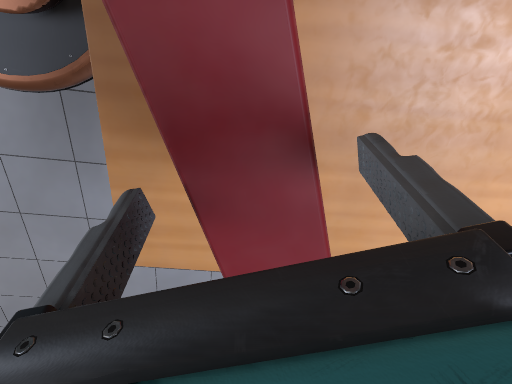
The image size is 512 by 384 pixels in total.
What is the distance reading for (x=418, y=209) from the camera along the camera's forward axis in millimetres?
91

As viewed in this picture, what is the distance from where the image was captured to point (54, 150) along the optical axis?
1.217 m

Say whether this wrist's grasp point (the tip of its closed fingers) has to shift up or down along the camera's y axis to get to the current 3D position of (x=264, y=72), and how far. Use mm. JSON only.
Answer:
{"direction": "up", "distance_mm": 44}

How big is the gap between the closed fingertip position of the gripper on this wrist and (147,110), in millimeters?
354

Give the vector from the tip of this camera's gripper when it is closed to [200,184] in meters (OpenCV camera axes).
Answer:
(-0.026, 0.003, 0.001)

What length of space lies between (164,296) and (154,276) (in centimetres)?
170.0

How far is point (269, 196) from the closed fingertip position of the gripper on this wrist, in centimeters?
1.5

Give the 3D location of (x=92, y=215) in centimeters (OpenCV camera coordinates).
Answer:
(-77.3, 11.1, 139.3)

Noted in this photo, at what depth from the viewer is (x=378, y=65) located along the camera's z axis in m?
0.422

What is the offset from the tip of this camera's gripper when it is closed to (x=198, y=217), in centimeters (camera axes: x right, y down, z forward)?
(-2.9, 2.1, 1.6)

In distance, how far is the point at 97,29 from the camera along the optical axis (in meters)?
0.388

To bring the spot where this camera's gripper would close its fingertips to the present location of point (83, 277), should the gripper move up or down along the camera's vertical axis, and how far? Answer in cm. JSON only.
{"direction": "down", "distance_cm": 3.6}

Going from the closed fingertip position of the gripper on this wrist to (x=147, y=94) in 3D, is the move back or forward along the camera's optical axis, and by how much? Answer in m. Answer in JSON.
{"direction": "back", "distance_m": 0.023}

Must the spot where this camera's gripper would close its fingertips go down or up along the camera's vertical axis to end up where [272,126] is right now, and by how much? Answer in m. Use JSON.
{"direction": "up", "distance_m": 0.024}

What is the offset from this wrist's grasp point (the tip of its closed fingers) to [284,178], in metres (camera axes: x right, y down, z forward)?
(0.018, 0.000, 0.001)

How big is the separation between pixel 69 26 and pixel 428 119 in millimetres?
710

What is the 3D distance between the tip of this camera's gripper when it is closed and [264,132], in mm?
26

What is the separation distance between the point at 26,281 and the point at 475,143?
2049mm

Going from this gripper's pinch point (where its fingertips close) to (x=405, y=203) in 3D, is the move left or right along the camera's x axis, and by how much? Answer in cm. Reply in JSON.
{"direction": "right", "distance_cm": 5.4}

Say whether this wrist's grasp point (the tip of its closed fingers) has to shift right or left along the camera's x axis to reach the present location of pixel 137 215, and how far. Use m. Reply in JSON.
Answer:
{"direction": "left", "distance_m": 0.054}
